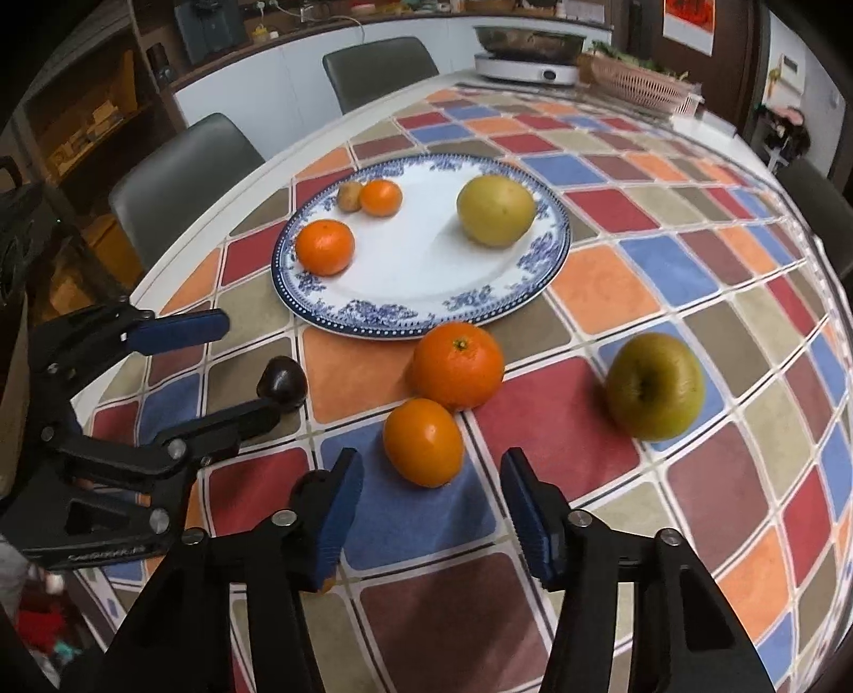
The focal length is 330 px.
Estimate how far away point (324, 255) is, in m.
0.19
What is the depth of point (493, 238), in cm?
18.7
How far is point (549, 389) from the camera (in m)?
0.15
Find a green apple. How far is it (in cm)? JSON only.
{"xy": [654, 385], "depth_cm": 11.0}
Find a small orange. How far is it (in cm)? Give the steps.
Pixel: (423, 443)
Edges: (401, 405), (447, 483)
Size in the image = √((447 - 401)² + (483 - 405)²) = 91 px
Actual size ≈ 3.6 cm
Depth = focal length × actual size / size in the image = 330 × 3.6 / 91 = 13.1 cm
